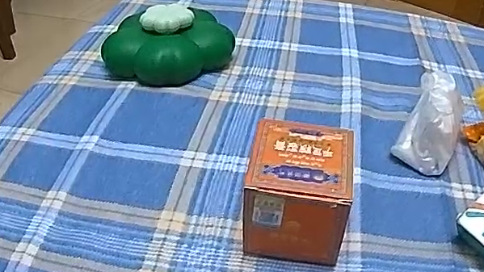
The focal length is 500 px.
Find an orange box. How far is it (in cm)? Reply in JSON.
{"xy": [299, 183], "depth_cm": 20.1}
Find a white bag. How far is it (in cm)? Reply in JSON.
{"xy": [429, 136], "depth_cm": 26.8}
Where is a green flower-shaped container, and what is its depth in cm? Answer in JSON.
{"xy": [160, 59], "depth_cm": 31.3}
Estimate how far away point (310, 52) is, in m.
0.381
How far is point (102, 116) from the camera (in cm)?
29.4
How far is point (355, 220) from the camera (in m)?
0.248
